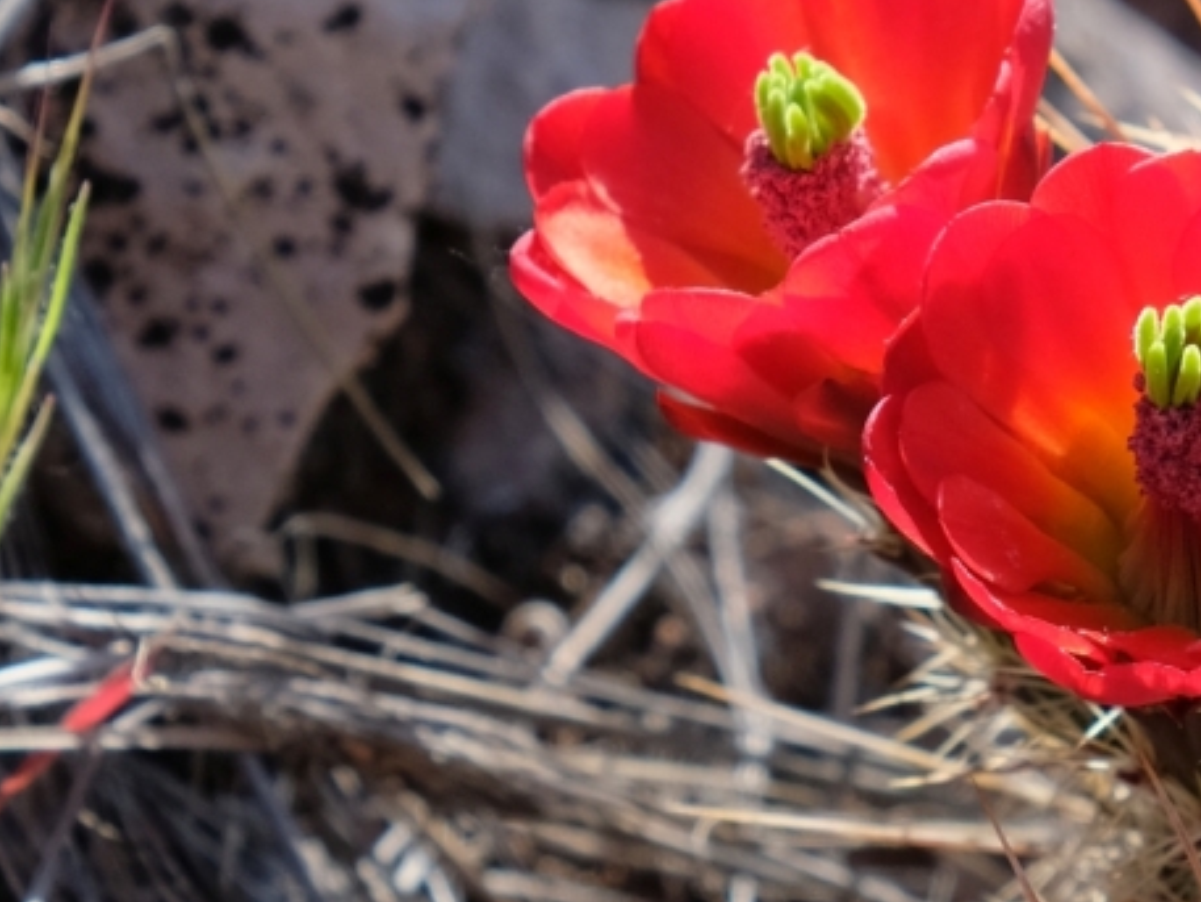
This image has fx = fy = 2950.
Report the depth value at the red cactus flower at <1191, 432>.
Around 23.4 cm.
